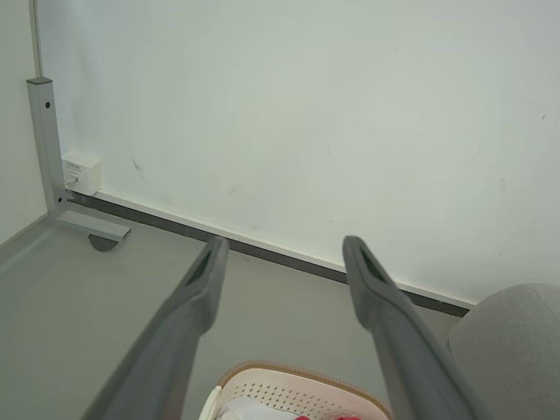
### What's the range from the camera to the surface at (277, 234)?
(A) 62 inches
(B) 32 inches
B

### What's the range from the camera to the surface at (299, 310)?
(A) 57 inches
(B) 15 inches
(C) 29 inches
C

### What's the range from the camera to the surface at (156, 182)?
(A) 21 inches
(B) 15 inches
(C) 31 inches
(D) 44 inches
C

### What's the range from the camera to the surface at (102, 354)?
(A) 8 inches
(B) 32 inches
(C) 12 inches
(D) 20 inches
D

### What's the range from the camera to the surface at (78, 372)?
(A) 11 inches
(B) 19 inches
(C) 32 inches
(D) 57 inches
B

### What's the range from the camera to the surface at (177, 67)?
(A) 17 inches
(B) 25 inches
B

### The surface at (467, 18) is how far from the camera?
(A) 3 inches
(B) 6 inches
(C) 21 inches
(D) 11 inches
C

